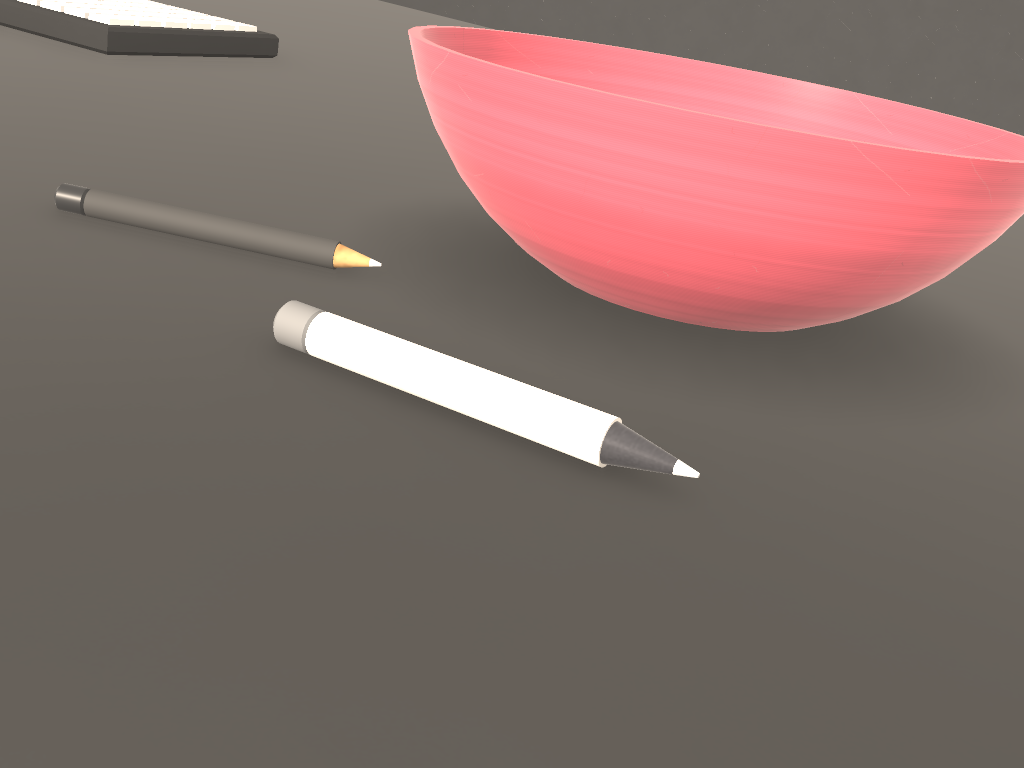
The pen at 472,390 further away than the bowl at 713,179? Write 1 for yes and 0 for no.
Answer: 0
Camera distance of the spot at 868,81, in mm? Just the number.
Answer: 2707
How far apart are the bowl at 713,179 and the pen at 472,390 in real space, point to point, in mm? Just the number.
Answer: 76
Judging by depth only, is the spot at 452,28 nearer to the viewer than the spot at 913,414? Write 1 for yes and 0 for no.
Answer: 0
Along the viewing direction, how far away is the spot at 253,242, in mm? Just the number.
Answer: 290
